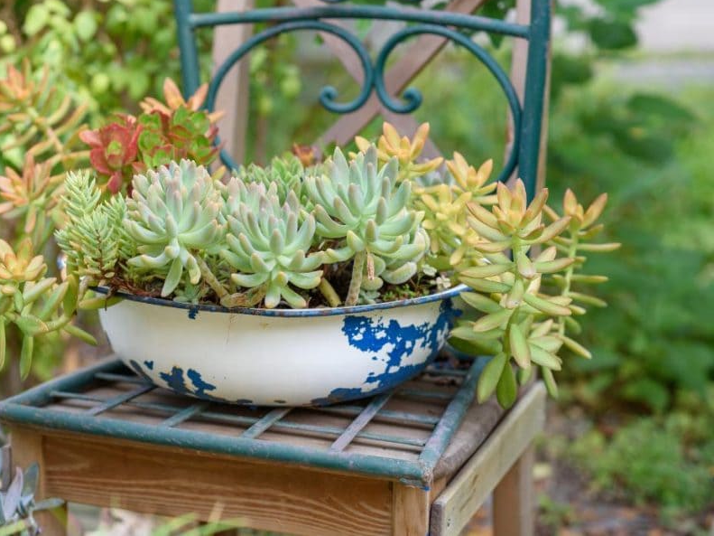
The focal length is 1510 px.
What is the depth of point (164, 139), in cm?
128.4
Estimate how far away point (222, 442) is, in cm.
118.8
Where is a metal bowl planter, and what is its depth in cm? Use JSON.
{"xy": [280, 346], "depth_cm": 119.5}
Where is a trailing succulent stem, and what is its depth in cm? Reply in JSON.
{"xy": [521, 289], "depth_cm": 118.4}
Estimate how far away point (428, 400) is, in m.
1.317
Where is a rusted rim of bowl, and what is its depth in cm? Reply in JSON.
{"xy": [292, 310], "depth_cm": 117.0}
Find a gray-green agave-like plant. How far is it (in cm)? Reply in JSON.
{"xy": [366, 220], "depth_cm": 115.4}
